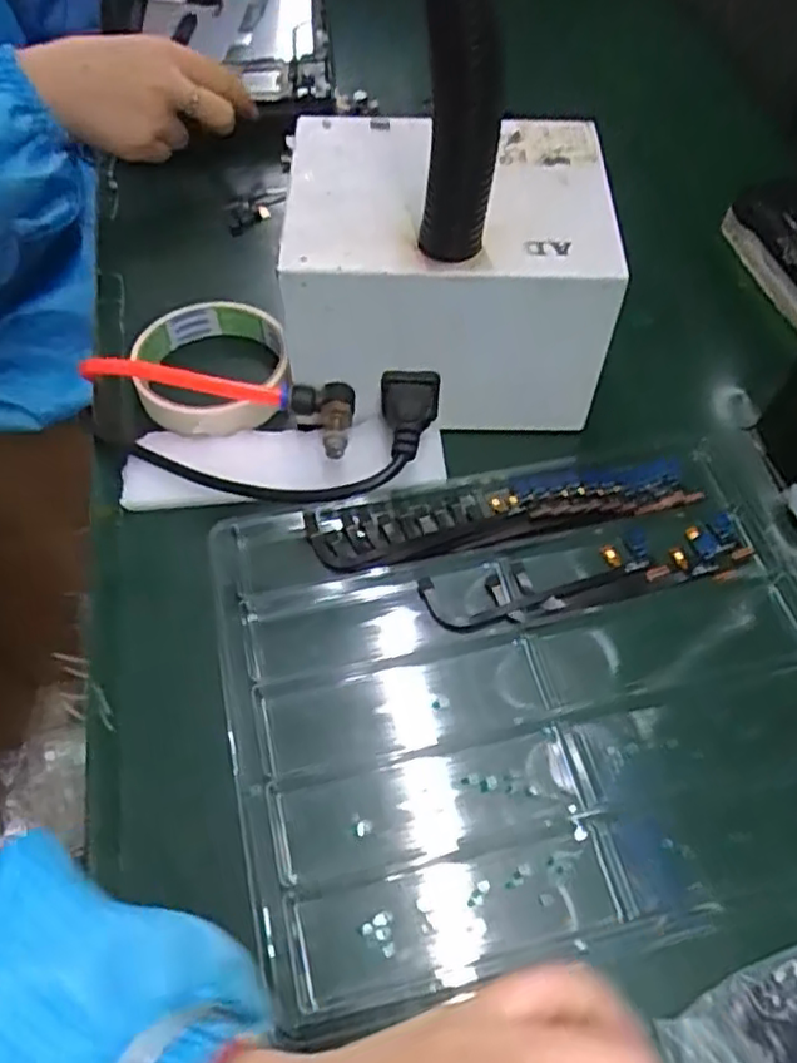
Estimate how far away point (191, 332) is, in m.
0.428
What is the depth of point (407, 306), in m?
0.357
